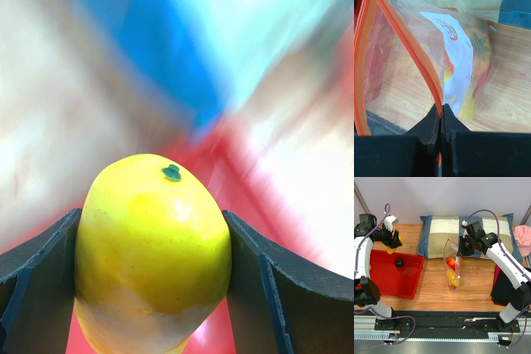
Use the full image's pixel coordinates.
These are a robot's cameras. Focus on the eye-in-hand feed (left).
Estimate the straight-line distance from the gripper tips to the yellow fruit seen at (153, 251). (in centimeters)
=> 4.6 cm
